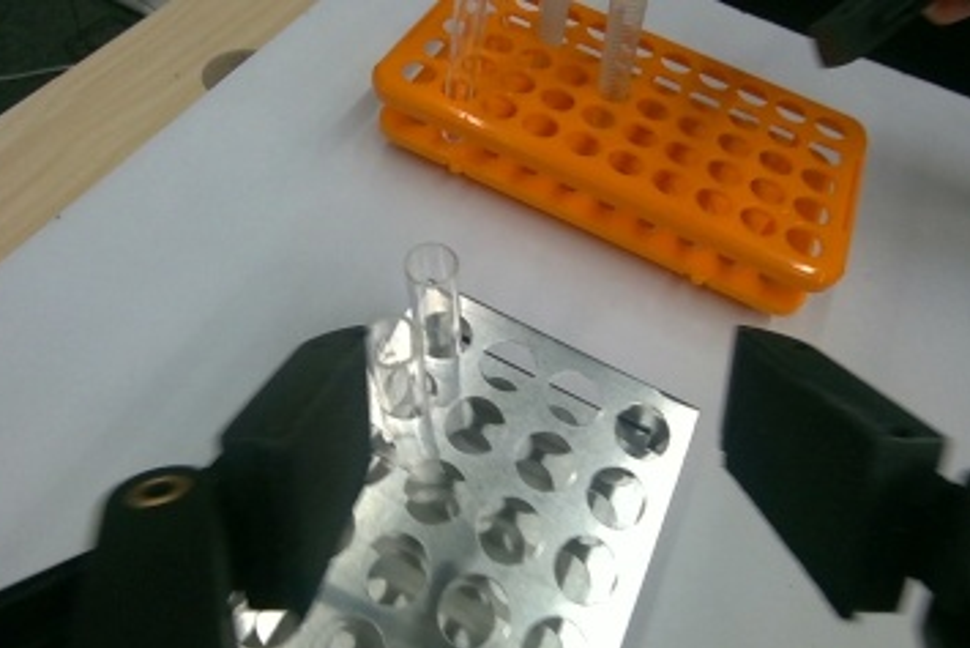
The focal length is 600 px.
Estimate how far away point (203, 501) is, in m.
0.064
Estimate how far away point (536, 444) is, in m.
0.180
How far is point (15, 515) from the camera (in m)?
0.218
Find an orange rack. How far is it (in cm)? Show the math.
Pixel: (700, 170)
Endpoints: (402, 41), (852, 234)
Apparent size = √((852 − 402)² + (234 − 41)²) = 490 px
Physical size ≈ 24.1 cm
Distance from the camera = focal length × physical size / apparent size = 600 × 24.1 / 490 = 29.5 cm
